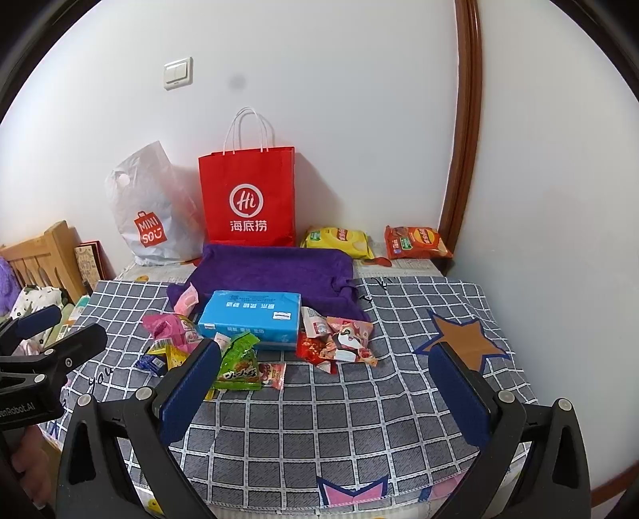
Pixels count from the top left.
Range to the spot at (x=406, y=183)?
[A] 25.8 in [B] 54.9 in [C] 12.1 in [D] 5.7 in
A

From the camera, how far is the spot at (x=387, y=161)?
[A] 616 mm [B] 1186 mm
A

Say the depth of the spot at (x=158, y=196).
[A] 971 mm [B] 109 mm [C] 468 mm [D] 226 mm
C

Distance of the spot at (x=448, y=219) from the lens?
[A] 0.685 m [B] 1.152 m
A

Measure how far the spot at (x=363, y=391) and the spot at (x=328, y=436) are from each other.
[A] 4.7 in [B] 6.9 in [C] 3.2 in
C

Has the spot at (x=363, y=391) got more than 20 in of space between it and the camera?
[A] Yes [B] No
B

